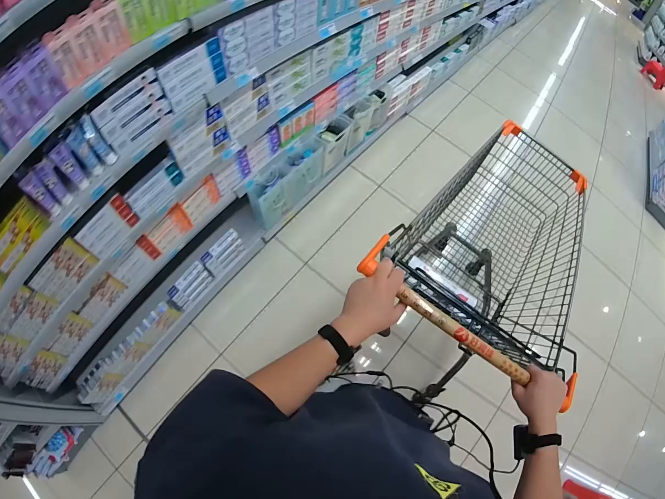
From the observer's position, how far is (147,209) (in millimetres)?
928

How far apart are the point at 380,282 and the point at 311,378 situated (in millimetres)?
191

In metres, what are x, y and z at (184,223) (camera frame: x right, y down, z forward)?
(-0.544, -0.084, 1.159)

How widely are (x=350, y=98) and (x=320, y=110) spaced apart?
8.76 inches

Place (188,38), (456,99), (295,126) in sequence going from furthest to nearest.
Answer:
(456,99) > (295,126) > (188,38)

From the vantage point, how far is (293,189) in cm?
148.6

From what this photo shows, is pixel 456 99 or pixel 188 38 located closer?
pixel 188 38

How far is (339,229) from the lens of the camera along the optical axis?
1.72m

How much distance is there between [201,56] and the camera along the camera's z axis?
0.74 m

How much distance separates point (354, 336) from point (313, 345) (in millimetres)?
65

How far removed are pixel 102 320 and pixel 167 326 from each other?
30.2 centimetres

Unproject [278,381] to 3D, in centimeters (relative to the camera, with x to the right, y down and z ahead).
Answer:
(-7.7, 18.5, 44.6)

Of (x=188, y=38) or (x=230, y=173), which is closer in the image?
(x=188, y=38)

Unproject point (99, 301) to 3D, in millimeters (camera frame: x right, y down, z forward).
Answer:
(-836, 201, 998)

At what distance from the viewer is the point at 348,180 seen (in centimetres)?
178.6

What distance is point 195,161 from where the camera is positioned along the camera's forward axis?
3.270 ft

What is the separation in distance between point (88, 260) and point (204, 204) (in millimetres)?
491

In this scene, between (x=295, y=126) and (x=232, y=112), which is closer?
(x=232, y=112)

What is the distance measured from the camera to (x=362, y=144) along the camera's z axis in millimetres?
1767

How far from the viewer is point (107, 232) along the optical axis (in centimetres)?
83.0

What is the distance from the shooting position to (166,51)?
643 millimetres

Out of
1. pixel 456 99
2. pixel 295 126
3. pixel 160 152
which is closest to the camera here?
pixel 160 152

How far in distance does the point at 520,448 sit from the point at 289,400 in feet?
1.42
